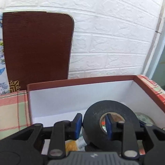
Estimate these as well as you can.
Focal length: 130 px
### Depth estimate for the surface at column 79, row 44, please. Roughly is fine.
roughly 0.41 metres

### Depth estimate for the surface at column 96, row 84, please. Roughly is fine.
roughly 0.29 metres

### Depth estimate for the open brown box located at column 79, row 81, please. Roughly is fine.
roughly 0.27 metres

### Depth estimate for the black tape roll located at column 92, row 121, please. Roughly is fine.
roughly 0.13 metres

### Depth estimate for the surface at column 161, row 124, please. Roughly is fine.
roughly 0.24 metres

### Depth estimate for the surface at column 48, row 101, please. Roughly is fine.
roughly 0.26 metres

